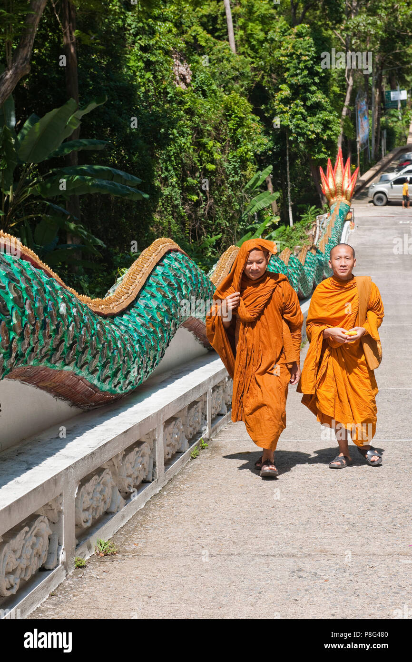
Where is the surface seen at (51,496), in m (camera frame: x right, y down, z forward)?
(-0.69, 0.74, 3.32)

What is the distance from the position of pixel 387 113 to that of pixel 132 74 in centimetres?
4063

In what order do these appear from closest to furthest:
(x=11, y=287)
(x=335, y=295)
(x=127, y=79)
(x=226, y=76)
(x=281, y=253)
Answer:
1. (x=11, y=287)
2. (x=335, y=295)
3. (x=281, y=253)
4. (x=127, y=79)
5. (x=226, y=76)

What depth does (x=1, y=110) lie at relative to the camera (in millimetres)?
12930

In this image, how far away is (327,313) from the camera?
5.53 m

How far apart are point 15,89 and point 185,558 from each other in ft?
50.8

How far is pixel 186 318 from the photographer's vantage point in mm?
6387

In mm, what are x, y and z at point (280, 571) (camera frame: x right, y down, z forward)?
(361, 1168, 3588)

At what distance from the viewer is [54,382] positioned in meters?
4.11

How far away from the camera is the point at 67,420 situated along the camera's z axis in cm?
453

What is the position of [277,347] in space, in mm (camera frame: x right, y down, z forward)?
(523, 120, 5398)

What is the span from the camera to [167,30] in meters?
20.9

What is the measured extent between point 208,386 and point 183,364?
2.52ft

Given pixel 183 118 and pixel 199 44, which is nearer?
pixel 183 118

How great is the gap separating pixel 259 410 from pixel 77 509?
197 centimetres

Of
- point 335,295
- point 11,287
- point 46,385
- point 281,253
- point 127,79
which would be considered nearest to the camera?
point 11,287

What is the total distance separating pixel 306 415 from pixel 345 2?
34.3 m

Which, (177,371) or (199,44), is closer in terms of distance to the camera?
(177,371)

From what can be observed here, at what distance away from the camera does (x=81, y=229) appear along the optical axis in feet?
41.6

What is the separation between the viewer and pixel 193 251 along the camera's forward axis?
20.5 m

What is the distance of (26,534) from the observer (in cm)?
312

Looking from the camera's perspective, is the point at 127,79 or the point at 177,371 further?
the point at 127,79

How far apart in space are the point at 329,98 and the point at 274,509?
31381mm
